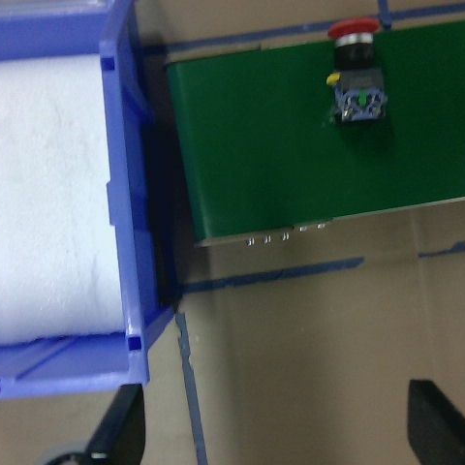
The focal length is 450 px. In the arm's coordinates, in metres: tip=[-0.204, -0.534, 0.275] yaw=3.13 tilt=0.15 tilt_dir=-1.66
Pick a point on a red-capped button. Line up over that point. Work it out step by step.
Red-capped button: at (361, 24)
Spot straight below the gripper: (250, 303)
Gap right in the picture ≈ 0.094 m
Gap up in the picture ≈ 0.235 m
Picture right, in the arm's axes = (cos(yaw), sin(yaw)) = (cos(3.13), sin(3.13)) = (-1.000, 0.012)
Picture up, in the arm's axes = (-sin(yaw), cos(yaw)) = (-0.012, -1.000)
Move = gap right · picture right + gap up · picture up = 0.094 · (-1.000, 0.012) + 0.235 · (-0.012, -1.000) = (-0.097, -0.234) m
Target = tip + move = (-0.204, -0.534) + (-0.097, -0.234) = (-0.301, -0.768) m
Length of the move = √((-0.097)² + (-0.234)²) = 0.253 m
Lined up before moving (within 0.02 m)? 0.253 ≥ 0.02, so no
